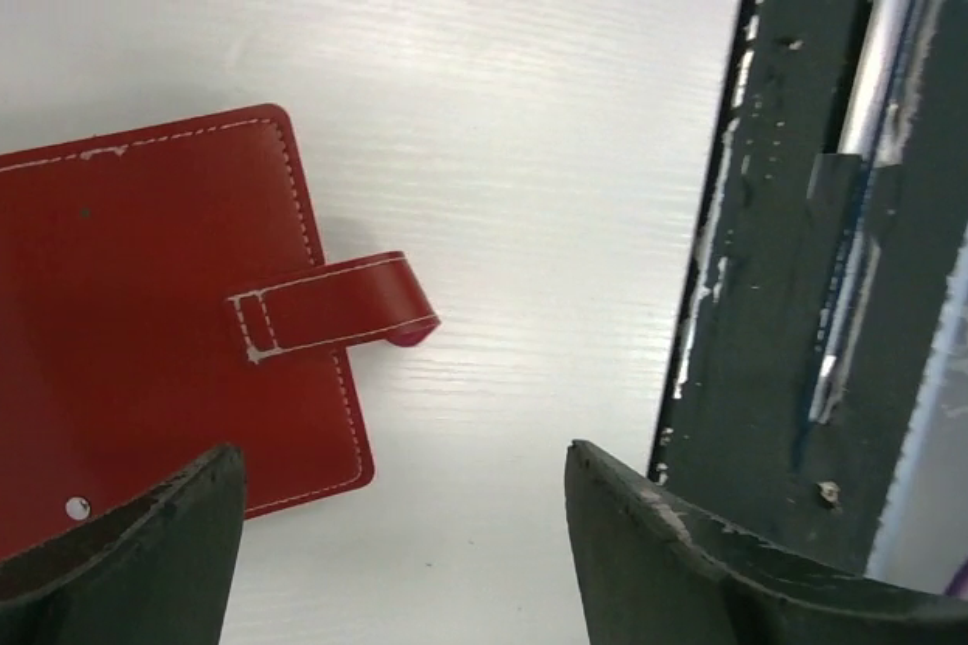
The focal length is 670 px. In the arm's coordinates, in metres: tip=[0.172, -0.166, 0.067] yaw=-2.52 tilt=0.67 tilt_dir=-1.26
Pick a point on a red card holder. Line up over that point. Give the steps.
Red card holder: at (47, 317)
Spot straight below the gripper: (360, 387)
Error right in the image ≈ -0.079 m
Error up in the image ≈ 0.028 m
Image right, in the arm's axes = (cos(yaw), sin(yaw)) = (cos(-2.52), sin(-2.52)) = (-0.813, -0.582)
Image up, in the arm's axes = (-sin(yaw), cos(yaw)) = (0.582, -0.813)
Move = error right × image right + error up × image up = -0.079 × (-0.813, -0.582) + 0.028 × (0.582, -0.813) = (0.081, 0.023) m
Target = tip + move = (0.172, -0.166) + (0.081, 0.023) = (0.253, -0.143) m
Length of the move = √(0.081² + 0.023²) = 0.084 m
Lined up before moving (within 0.02 m)? 0.084 ≥ 0.02, so no
